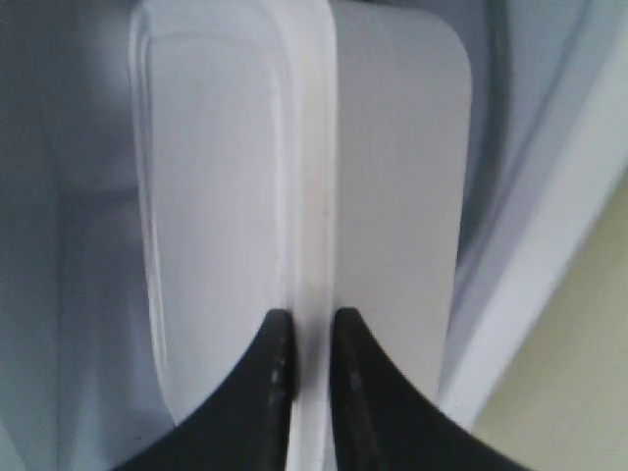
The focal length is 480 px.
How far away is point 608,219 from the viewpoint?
0.176 metres

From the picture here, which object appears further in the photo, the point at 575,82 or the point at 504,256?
the point at 504,256

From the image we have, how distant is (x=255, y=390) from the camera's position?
80 mm

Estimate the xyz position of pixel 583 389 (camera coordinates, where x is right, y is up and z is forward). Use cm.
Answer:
(11.2, -7.2, 20.1)

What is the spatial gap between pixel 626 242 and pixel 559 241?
28 millimetres

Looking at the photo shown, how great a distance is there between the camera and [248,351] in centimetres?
9.4

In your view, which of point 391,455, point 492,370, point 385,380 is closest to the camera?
point 391,455

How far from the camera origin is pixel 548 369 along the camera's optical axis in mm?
215

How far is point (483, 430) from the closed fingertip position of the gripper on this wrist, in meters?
0.182

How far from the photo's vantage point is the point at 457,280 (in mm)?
197

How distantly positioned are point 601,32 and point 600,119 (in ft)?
0.077

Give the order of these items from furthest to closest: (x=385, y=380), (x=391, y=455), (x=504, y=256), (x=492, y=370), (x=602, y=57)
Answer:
1. (x=492, y=370)
2. (x=504, y=256)
3. (x=602, y=57)
4. (x=385, y=380)
5. (x=391, y=455)

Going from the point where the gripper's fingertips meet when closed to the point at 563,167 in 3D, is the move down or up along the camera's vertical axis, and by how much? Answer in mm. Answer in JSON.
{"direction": "up", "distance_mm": 46}

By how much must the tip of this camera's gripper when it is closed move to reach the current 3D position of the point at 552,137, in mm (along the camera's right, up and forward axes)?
(73, 55, 27)

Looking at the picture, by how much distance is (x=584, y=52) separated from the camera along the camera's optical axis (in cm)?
13.3

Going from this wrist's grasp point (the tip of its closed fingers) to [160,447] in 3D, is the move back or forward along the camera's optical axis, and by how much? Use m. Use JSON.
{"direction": "back", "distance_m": 0.056}

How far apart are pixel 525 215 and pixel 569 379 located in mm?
90

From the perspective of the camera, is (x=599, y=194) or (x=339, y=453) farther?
(x=599, y=194)

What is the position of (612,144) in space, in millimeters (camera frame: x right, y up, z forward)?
(89, 21, 146)

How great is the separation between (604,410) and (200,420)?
0.188 m

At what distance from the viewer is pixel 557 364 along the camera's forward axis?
209 millimetres

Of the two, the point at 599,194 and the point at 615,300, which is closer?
the point at 599,194

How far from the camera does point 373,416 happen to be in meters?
0.073

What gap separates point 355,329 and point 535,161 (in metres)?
0.090

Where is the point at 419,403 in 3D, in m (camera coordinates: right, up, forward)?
(0.017, -0.030, 0.077)

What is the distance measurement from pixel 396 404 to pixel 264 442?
22mm

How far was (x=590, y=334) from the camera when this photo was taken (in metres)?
0.194
